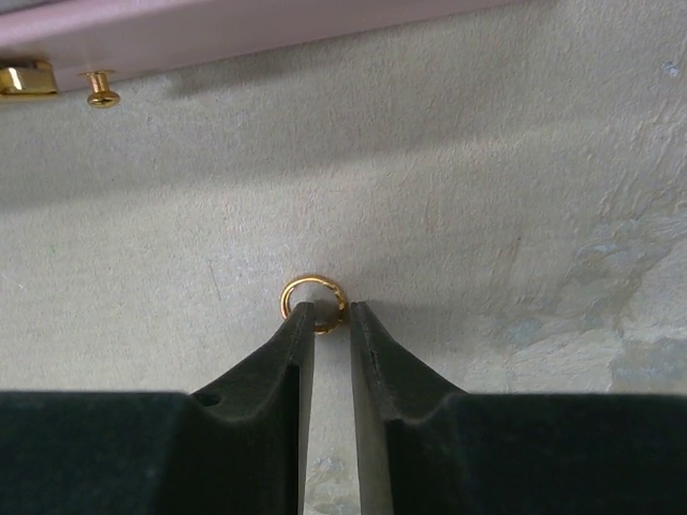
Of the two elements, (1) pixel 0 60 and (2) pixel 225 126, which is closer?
(1) pixel 0 60

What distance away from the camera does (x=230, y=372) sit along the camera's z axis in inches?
3.56

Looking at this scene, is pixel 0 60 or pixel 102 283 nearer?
pixel 0 60

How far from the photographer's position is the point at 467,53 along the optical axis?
122 mm

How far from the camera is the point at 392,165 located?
5.29 inches

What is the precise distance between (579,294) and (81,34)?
14.1 centimetres

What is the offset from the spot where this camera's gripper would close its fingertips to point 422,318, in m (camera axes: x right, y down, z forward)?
(0.029, 0.002, 0.002)

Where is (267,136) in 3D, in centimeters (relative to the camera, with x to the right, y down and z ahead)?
(-2.2, -3.5, 13.5)

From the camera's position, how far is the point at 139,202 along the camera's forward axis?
145 millimetres

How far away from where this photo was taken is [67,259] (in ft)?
0.509

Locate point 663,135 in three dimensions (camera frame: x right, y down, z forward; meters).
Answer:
(0.086, -0.033, 0.125)

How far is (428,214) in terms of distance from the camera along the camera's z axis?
139mm

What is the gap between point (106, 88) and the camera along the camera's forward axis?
0.112 m

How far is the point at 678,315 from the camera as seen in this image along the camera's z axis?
0.143 meters

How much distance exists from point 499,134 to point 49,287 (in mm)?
155

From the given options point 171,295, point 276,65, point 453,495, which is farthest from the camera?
point 171,295

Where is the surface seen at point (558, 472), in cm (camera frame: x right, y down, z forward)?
(1.4, 1.4, 3.1)

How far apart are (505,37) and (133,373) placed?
6.42 inches

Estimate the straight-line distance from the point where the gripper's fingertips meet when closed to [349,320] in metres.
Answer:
0.007

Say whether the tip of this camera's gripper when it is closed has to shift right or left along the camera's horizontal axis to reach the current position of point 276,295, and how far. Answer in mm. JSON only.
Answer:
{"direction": "left", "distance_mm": 18}

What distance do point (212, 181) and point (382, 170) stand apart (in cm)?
5.1

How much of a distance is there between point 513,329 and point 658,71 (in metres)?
0.081

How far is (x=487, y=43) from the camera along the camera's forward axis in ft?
0.397

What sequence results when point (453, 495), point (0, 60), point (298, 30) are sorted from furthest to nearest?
point (298, 30) → point (0, 60) → point (453, 495)

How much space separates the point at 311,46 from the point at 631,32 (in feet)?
0.266

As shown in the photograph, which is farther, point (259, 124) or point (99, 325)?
point (99, 325)

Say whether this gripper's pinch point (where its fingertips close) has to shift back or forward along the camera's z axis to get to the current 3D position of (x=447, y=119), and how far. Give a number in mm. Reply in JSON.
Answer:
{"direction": "back", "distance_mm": 21}
